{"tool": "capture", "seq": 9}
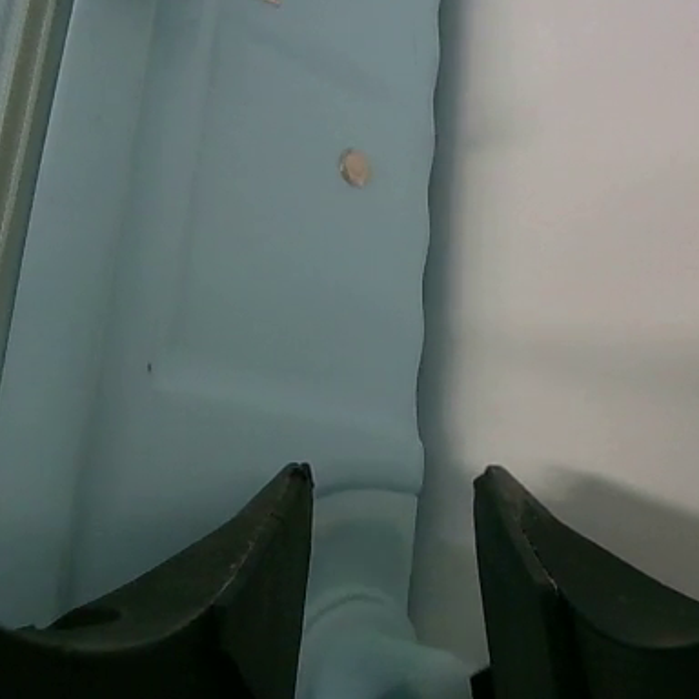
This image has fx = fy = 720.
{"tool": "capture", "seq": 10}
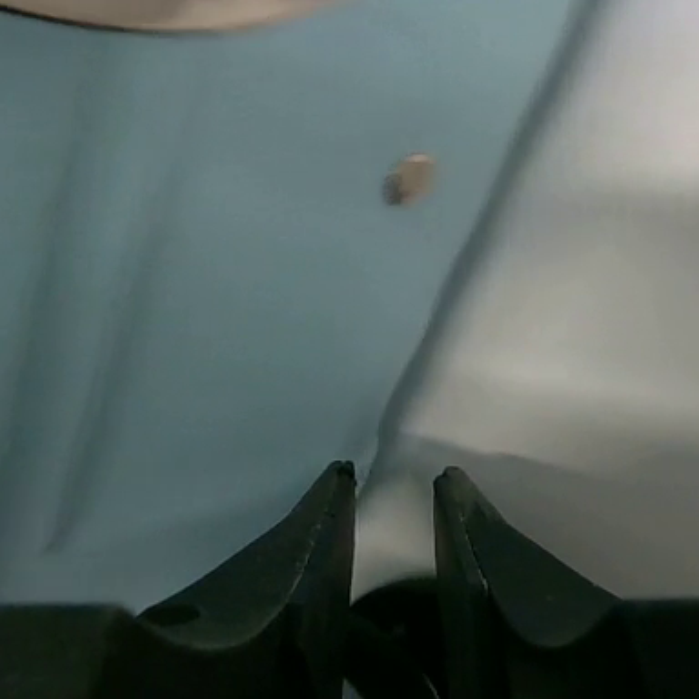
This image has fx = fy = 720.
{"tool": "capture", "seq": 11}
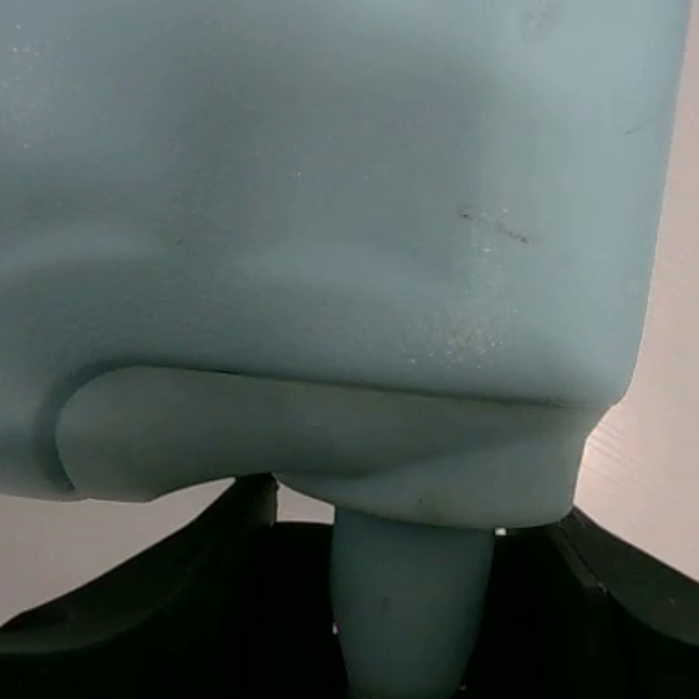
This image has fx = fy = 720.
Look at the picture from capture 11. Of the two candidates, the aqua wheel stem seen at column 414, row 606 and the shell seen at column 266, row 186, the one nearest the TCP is the aqua wheel stem.
